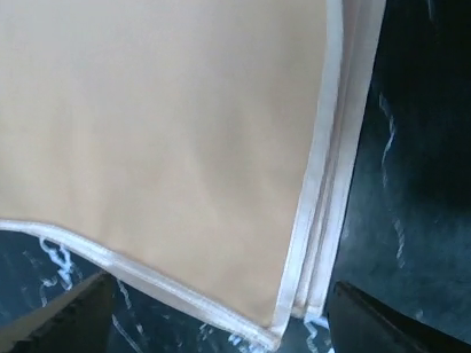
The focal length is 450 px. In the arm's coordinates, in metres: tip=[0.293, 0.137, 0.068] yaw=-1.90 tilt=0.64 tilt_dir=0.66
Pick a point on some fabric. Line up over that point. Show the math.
Fabric: at (123, 104)
Going straight down, the gripper lands at: (288, 214)
Offset right in the image ≈ -0.085 m
Offset up in the image ≈ 0.036 m
Image right, in the arm's axes = (cos(yaw), sin(yaw)) = (cos(-1.90), sin(-1.90)) = (-0.323, -0.946)
Image up, in the arm's axes = (-sin(yaw), cos(yaw)) = (0.946, -0.323)
Move = offset right · image right + offset up · image up = -0.085 · (-0.323, -0.946) + 0.036 · (0.946, -0.323) = (0.062, 0.069) m
Target = tip + move = (0.293, 0.137) + (0.062, 0.069) = (0.355, 0.206) m
Length of the move = √(0.062² + 0.069²) = 0.093 m
Lined up before the move (within 0.02 m)? 0.093 ≥ 0.02, so no
